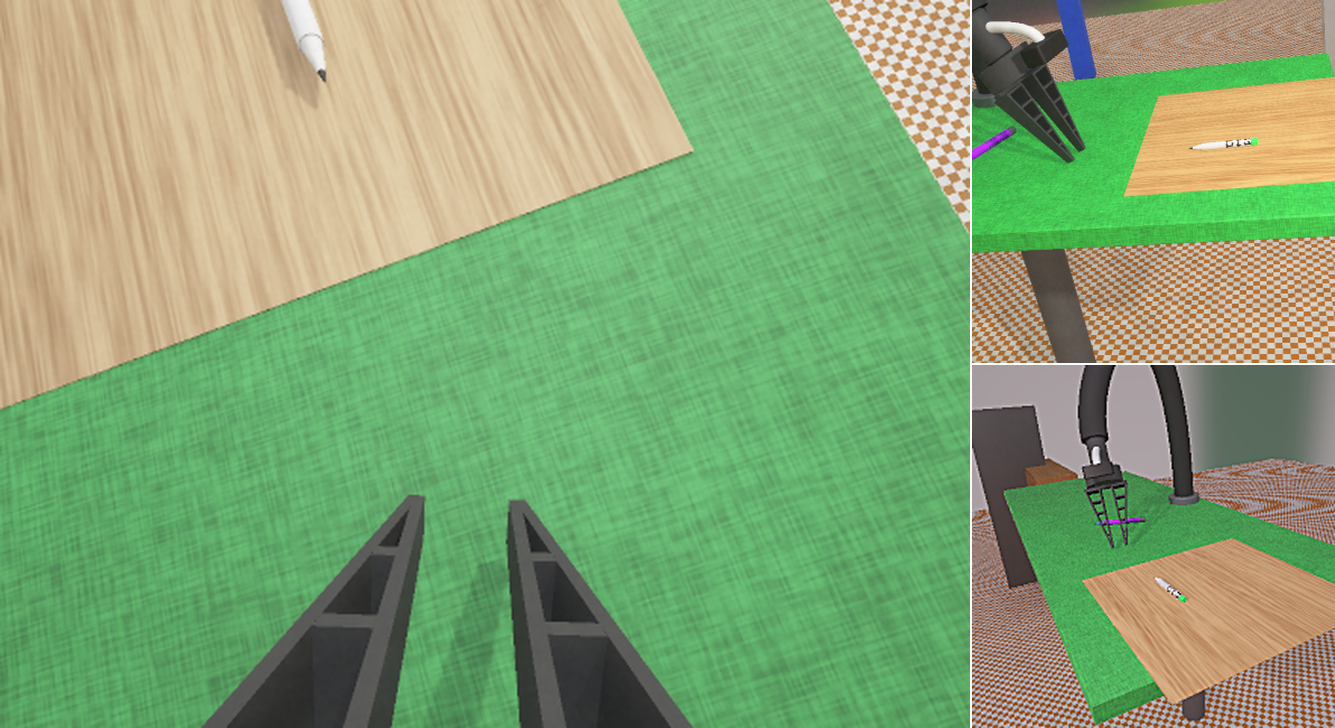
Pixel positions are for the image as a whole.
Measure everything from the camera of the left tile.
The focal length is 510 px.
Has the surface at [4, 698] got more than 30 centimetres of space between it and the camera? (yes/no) No.
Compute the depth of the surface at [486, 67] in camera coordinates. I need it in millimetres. Somewhere near 182 millimetres.
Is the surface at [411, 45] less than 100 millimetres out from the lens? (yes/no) No.
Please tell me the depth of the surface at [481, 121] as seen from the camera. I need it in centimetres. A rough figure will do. I'd say 18 centimetres.
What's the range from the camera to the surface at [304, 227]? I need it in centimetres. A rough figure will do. Estimated at 18 centimetres.
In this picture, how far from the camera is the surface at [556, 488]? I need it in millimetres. Approximately 150 millimetres.
